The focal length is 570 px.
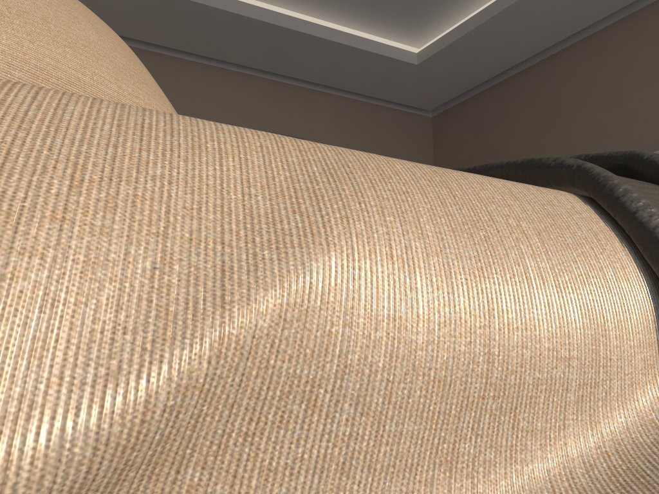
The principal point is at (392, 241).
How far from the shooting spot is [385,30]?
381cm

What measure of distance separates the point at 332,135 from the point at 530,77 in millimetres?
1471

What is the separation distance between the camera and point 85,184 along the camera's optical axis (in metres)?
0.22

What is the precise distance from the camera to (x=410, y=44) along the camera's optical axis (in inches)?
156

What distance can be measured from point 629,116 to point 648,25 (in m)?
0.53

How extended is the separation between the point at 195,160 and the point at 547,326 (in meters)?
0.20

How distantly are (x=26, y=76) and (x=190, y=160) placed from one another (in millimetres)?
385

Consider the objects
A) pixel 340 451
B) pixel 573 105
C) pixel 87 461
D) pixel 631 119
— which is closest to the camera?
pixel 87 461

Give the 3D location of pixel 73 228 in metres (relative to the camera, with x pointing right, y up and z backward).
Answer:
(-0.12, 0.00, -0.21)

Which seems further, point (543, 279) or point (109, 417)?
point (543, 279)

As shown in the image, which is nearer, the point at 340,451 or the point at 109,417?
the point at 109,417

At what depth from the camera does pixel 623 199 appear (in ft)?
1.34

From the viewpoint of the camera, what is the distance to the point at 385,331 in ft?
0.85

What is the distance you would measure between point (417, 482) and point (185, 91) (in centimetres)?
388

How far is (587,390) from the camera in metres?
0.32

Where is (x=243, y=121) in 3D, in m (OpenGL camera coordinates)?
(-1.01, 0.82, -3.88)

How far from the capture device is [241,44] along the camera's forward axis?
142 inches

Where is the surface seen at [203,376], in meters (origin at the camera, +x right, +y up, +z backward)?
(-0.07, -0.05, -0.20)

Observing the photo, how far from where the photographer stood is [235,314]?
22 cm

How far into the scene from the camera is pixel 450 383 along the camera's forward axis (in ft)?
0.90

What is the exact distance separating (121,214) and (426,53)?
3852 mm

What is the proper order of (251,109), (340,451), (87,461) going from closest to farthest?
(87,461) → (340,451) → (251,109)

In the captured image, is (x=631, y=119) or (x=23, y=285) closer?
(x=23, y=285)
